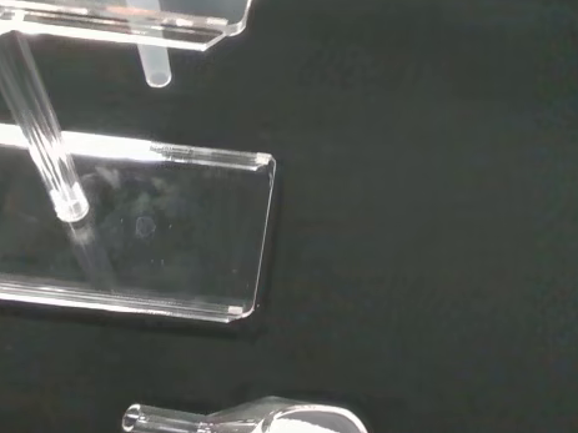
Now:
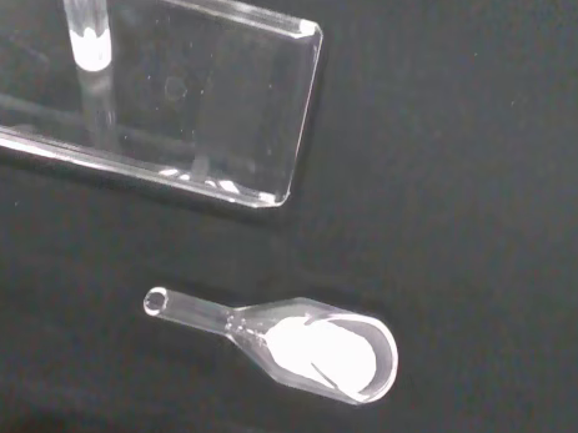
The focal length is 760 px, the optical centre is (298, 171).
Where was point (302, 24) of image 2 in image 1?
[258, 156]
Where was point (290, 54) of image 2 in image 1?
[248, 183]
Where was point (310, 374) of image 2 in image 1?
out of view
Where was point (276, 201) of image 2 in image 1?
[244, 313]
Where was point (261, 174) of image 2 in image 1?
[228, 291]
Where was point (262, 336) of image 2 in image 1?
out of view
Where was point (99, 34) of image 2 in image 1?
[71, 187]
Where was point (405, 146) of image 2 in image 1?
[363, 248]
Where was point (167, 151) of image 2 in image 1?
[141, 282]
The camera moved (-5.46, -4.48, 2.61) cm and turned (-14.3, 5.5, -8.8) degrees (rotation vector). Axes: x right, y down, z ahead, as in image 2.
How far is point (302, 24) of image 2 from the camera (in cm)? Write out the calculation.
In image 1: (258, 156)
Lens distortion: small
Corrected for the turn = (258, 156) rotated by (14.3, -5.5, 8.8) degrees = (199, -51)
Shift in x = 199 - 302 = -103 px
Pixels from centre = 199 - 298 = -99 px
Depth = (focal length × move right - pixels from centre × move ahead) / shift = (760 × (-5.46) - (-99) × 2.61) / (-103) = (-4149.6 - (-258.39)) / (-103) = -3891.21 / (-103) = 37.8 cm
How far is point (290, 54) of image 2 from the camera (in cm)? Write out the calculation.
In image 1: (248, 183)
Lens distortion: small
Corrected for the turn = (248, 183) rotated by (14.3, -5.5, 8.8) degrees = (185, -24)
Shift in x = 185 - 290 = -105 px
Pixels from centre = 185 - 298 = -113 px
Depth = (focal length × move right - pixels from centre × move ahead) / shift = (760 × (-5.46) - (-113) × 2.61) / (-105) = (-4149.6 - (-294.93)) / (-105) = -3854.67 / (-105) = 36.7 cm
